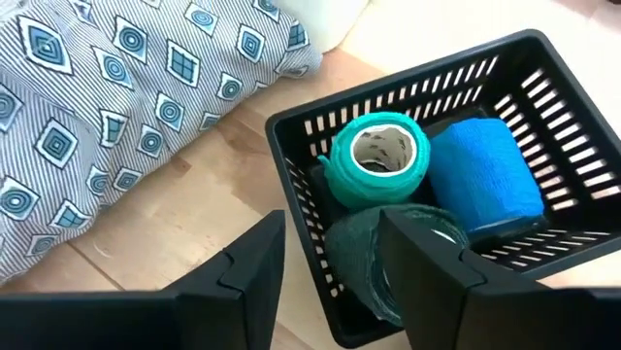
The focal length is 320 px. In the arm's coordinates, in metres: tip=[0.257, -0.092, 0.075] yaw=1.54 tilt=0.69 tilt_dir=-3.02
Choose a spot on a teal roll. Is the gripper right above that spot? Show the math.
Teal roll: pixel (381, 155)
Going straight down, the gripper lands at: (342, 239)
Gap right in the image ≈ 0.023 m
Gap up in the image ≈ 0.047 m
Image right, in the arm's axes = (cos(yaw), sin(yaw)) = (cos(1.54), sin(1.54)) = (0.031, 1.000)
Image up, in the arm's axes = (-sin(yaw), cos(yaw)) = (-1.000, 0.031)
Move = gap right × image right + gap up × image up = 0.023 × (0.031, 1.000) + 0.047 × (-1.000, 0.031) = (-0.046, 0.024) m
Goal = tip + move = (0.257, -0.092) + (-0.046, 0.024) = (0.211, -0.068) m
Distance to move = √((-0.046)² + 0.024²) = 0.052 m
Lined up (within 0.02 m)? 0.052 ≥ 0.02, so no
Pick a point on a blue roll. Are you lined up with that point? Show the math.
Blue roll: pixel (482, 172)
Going straight down, the gripper lands at: (342, 239)
Gap right in the image ≈ 0.071 m
Gap up in the image ≈ 0.034 m
Image right, in the arm's axes = (cos(yaw), sin(yaw)) = (cos(1.54), sin(1.54)) = (0.031, 1.000)
Image up, in the arm's axes = (-sin(yaw), cos(yaw)) = (-1.000, 0.031)
Move = gap right × image right + gap up × image up = 0.071 × (0.031, 1.000) + 0.034 × (-1.000, 0.031) = (-0.032, 0.072) m
Goal = tip + move = (0.257, -0.092) + (-0.032, 0.072) = (0.225, -0.020) m
Distance to move = √((-0.032)² + 0.072²) = 0.079 m
Lined up (within 0.02 m)? 0.079 ≥ 0.02, so no
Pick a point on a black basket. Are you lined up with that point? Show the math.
Black basket: pixel (543, 126)
Going straight down, the gripper lands at: (342, 239)
Gap right in the image ≈ 0.115 m
Gap up in the image ≈ 0.065 m
Image right, in the arm's axes = (cos(yaw), sin(yaw)) = (cos(1.54), sin(1.54)) = (0.031, 1.000)
Image up, in the arm's axes = (-sin(yaw), cos(yaw)) = (-1.000, 0.031)
Move = gap right × image right + gap up × image up = 0.115 × (0.031, 1.000) + 0.065 × (-1.000, 0.031) = (-0.061, 0.117) m
Goal = tip + move = (0.257, -0.092) + (-0.061, 0.117) = (0.196, 0.025) m
Distance to move = √((-0.061)² + 0.117²) = 0.132 m
Lined up (within 0.02 m)? 0.132 ≥ 0.02, so no
